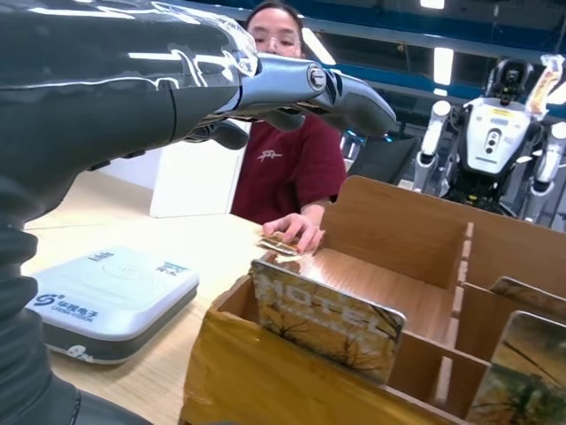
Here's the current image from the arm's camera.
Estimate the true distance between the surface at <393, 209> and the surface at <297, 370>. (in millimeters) Approx. 160mm.
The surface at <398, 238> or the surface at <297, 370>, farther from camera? The surface at <398, 238>.
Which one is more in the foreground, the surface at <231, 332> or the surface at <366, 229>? The surface at <231, 332>.
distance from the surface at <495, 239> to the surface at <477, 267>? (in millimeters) Approx. 22mm.
